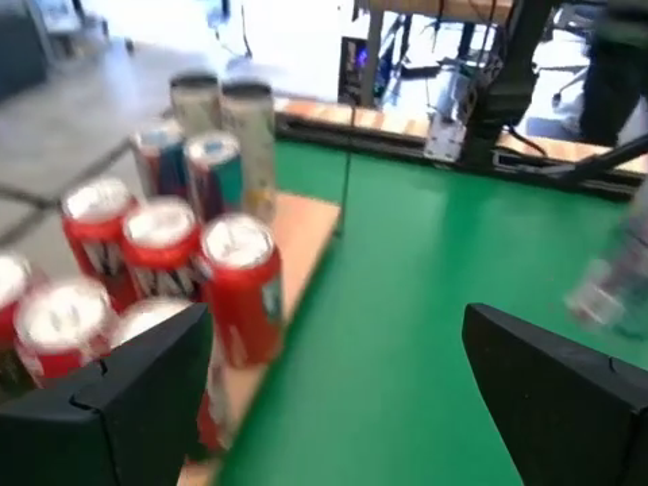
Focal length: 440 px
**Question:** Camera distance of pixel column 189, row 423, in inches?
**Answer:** About 3.6 in

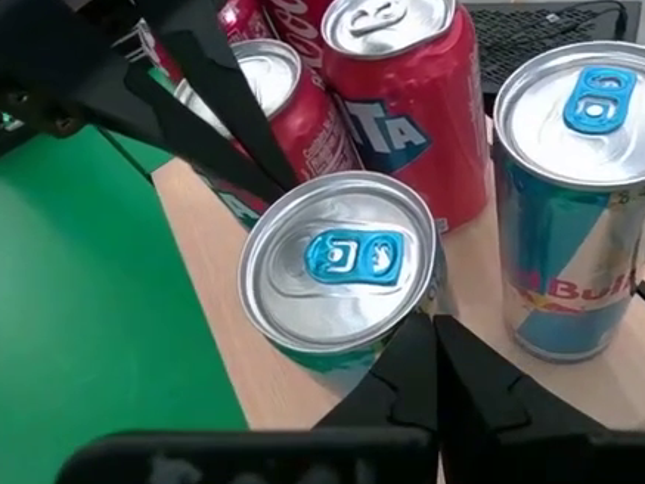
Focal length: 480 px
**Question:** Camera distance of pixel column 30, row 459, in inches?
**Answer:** About 13.4 in

